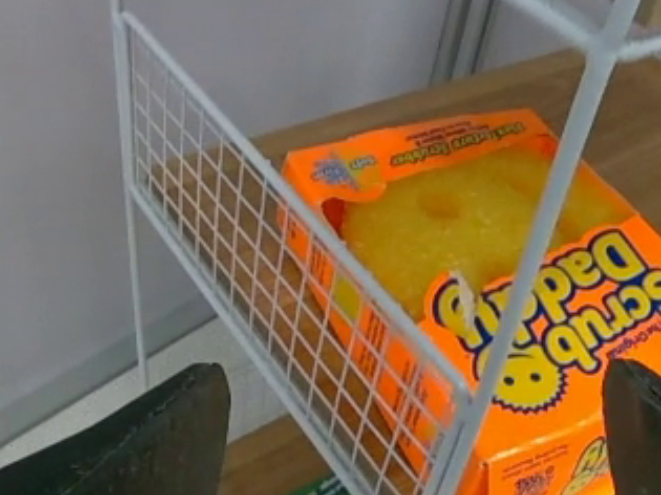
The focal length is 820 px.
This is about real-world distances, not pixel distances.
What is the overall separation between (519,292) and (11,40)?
0.32m

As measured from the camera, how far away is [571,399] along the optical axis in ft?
0.72

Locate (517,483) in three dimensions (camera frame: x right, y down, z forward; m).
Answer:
(0.050, 0.063, 0.213)

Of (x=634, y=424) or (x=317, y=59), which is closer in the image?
(x=634, y=424)

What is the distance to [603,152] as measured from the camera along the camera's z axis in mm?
377

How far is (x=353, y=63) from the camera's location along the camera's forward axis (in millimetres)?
625

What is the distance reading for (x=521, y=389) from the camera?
22.0cm

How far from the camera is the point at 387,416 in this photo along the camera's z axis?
242 mm

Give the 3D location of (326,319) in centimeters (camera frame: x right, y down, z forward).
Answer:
(-0.1, 2.2, 25.3)

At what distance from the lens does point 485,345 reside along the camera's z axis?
229 millimetres

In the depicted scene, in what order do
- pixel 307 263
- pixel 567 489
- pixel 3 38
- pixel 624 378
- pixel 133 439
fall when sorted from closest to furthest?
1. pixel 133 439
2. pixel 624 378
3. pixel 567 489
4. pixel 307 263
5. pixel 3 38

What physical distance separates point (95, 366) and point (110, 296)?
0.164ft

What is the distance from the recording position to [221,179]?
0.30 meters

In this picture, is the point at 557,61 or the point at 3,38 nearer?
the point at 3,38

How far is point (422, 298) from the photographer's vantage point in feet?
0.79

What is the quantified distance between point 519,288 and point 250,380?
0.41 metres

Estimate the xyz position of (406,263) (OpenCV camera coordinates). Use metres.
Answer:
(0.024, 0.005, 0.253)

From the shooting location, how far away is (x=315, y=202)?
0.879 ft

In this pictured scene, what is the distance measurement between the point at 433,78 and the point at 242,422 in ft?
1.14

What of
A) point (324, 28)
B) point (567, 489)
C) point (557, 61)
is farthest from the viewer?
point (324, 28)

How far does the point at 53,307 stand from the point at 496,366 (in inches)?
15.96

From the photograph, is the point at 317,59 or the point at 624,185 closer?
the point at 624,185

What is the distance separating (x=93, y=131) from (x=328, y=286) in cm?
26.9
